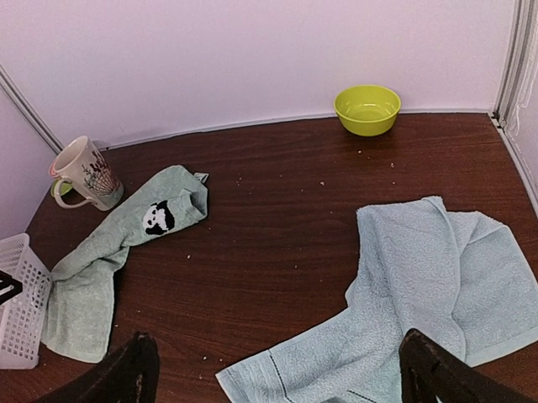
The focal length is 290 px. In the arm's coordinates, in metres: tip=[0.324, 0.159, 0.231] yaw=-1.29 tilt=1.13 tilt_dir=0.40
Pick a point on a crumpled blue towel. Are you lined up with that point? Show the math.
Crumpled blue towel: pixel (437, 278)
Going straight down, the gripper lands at: (325, 379)
Gap right in the image ≈ 0.129 m
Gap up in the image ≈ 0.084 m
Image right, in the arm's axes = (cos(yaw), sin(yaw)) = (cos(-1.29), sin(-1.29)) = (0.277, -0.961)
Image up, in the arm's axes = (-sin(yaw), cos(yaw)) = (0.961, 0.277)
Move = gap right · image right + gap up · image up = 0.129 · (0.277, -0.961) + 0.084 · (0.961, 0.277) = (0.116, -0.101) m
New position = tip + move = (0.324, 0.159) + (0.116, -0.101) = (0.440, 0.058) m
Distance to move = √(0.116² + (-0.101)²) = 0.154 m
Lined up (within 0.02 m)? 0.154 ≥ 0.02, so no
